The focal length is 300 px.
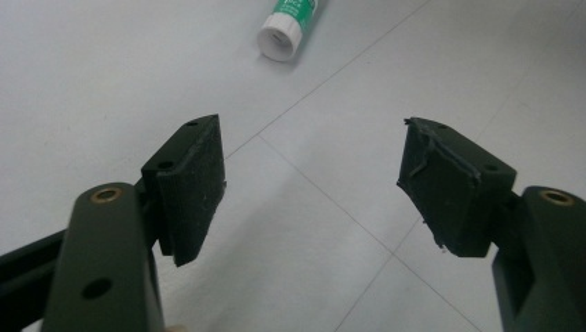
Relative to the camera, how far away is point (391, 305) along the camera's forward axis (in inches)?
5.18

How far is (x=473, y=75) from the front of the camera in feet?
0.674

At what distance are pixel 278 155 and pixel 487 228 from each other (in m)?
0.104

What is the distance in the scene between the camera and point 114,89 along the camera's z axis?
0.565 ft

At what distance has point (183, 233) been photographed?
0.083 metres

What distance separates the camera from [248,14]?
214 millimetres

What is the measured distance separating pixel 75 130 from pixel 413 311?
0.189 meters

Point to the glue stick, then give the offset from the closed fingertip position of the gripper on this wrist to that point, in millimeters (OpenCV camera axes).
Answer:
(289, 22), offset (-7, -80, 69)

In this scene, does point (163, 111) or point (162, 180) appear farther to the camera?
point (163, 111)

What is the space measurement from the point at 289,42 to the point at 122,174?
11.7 centimetres

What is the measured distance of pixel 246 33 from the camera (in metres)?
0.204

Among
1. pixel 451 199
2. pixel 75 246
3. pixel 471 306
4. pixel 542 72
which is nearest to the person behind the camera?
pixel 75 246

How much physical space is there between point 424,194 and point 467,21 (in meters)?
0.208

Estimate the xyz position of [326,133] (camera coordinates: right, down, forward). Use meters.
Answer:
(0.019, -0.019, 0.171)

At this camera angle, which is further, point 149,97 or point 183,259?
point 149,97

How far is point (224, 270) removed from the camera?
13.1 cm

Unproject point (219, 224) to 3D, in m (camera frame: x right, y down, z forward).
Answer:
(-0.035, 0.028, 0.141)

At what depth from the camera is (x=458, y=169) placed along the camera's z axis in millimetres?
80
